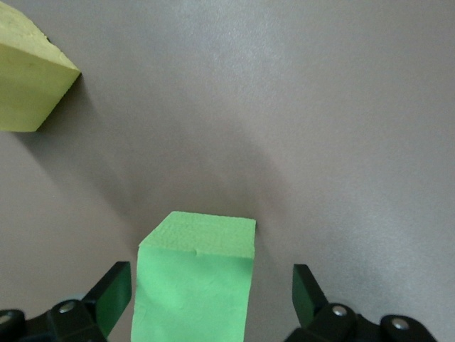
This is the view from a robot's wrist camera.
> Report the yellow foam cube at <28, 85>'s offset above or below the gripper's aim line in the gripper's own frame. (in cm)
up: 11.5 centimeters
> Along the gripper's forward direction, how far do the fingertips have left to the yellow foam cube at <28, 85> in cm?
1.1 centimeters
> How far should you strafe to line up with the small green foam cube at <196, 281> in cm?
left: 0.6 centimeters
